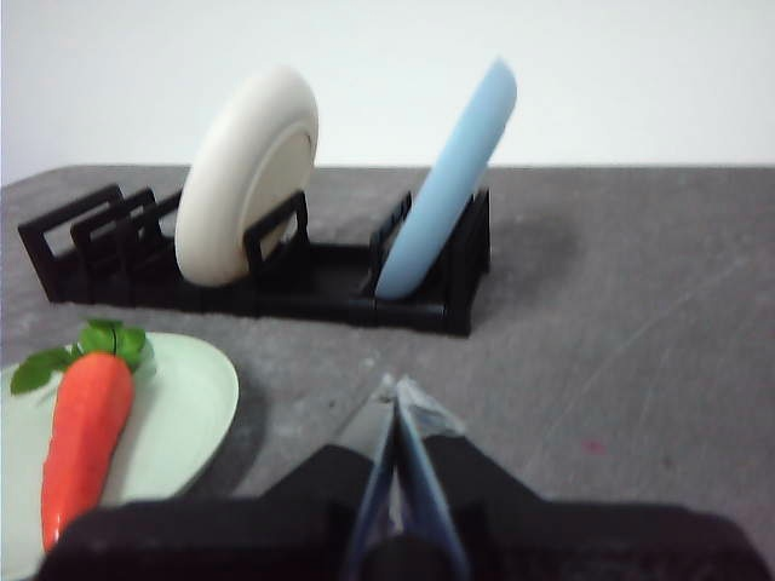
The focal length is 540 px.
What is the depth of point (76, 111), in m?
0.90
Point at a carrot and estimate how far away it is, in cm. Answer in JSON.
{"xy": [95, 396], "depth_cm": 32.5}
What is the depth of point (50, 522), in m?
0.26
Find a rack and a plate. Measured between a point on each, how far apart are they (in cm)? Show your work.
Rack: pixel (119, 263), depth ≈ 51.0 cm
Plate: pixel (254, 160), depth ≈ 38.7 cm
Offset across the image ≈ 17.1 cm
Depth offset = 51.0 - 38.7 = 12.3 cm
Total distance = √(offset across the image² + depth offset²) = √(17.1² + 12.3²) = 21.1 cm
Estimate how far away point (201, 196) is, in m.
0.37
